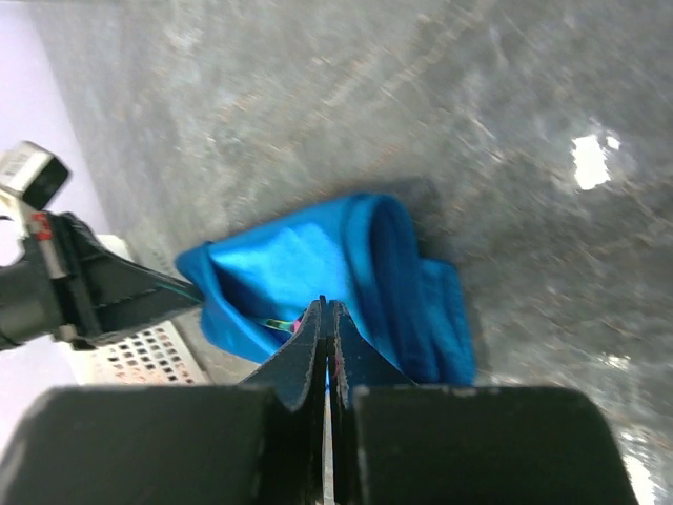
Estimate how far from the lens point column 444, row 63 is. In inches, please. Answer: 4.9 in.
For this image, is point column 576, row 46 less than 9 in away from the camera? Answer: Yes.
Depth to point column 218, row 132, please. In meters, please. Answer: 0.249 m.
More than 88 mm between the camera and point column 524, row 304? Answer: Yes.
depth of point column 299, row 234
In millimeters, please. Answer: 183 mm.
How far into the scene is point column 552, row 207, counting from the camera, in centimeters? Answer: 11.3 cm.
